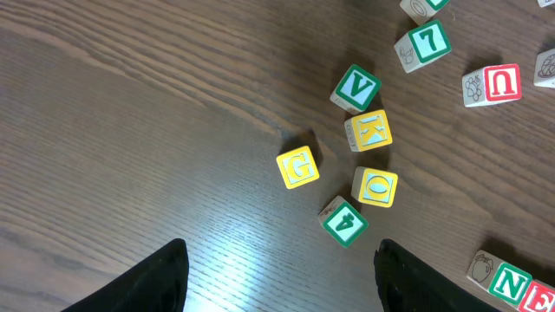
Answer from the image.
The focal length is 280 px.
Does the green-faced cube at (355, 91) measure wider than 4.7 cm?
a: Yes
b: No

b

Which way along the image's horizontal axis does the green-faced cube at (355, 91) need to go to meet the red-faced cube at (492, 87)? Choose left or right.
a: left
b: right

b

